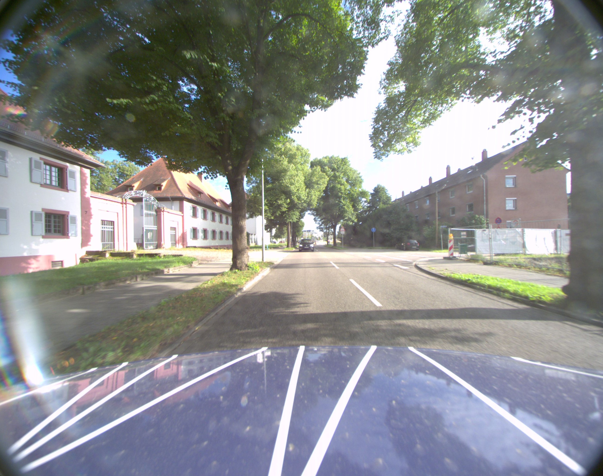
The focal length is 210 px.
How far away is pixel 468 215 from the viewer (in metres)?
29.0

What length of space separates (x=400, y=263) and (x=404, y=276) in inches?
173

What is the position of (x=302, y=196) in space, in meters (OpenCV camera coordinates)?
(-0.05, -5.84, 28.41)

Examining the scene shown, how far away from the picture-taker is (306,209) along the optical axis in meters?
37.7

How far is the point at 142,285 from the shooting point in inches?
293

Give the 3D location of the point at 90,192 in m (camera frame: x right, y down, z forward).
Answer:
(-15.23, -3.42, 15.22)

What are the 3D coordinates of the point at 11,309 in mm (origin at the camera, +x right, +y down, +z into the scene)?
(-6089, 1433, 4421)

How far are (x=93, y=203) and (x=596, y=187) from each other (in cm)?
2361

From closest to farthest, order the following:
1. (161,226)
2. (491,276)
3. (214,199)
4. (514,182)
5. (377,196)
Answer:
(491,276), (161,226), (514,182), (214,199), (377,196)

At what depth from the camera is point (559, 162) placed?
4761 mm

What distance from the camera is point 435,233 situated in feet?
89.6

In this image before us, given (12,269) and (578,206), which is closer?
(578,206)

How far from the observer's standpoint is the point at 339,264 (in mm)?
12602

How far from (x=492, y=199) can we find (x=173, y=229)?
38742 mm

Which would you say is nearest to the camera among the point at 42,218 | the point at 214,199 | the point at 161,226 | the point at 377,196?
the point at 42,218

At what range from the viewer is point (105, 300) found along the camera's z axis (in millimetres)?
5714

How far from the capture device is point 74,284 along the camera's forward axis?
681 centimetres

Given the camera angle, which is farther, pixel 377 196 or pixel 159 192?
pixel 377 196

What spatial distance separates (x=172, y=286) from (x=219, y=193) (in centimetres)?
4316

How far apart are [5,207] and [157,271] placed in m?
9.29

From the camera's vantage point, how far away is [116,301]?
18.6ft

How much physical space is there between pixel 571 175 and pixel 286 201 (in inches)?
990

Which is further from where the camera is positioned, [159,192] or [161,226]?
[159,192]
